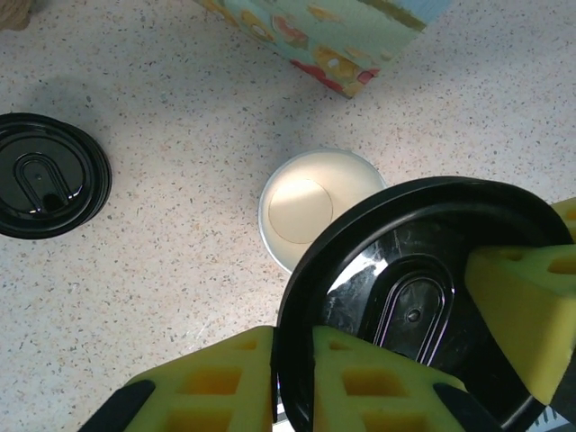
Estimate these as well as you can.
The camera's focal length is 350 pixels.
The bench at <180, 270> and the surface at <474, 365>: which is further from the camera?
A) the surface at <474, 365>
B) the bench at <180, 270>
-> B)
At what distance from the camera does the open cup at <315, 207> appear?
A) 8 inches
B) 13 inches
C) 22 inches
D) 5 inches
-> B)
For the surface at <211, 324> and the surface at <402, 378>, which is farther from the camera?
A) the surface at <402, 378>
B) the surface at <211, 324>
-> B)
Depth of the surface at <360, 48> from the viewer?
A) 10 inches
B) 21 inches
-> A)
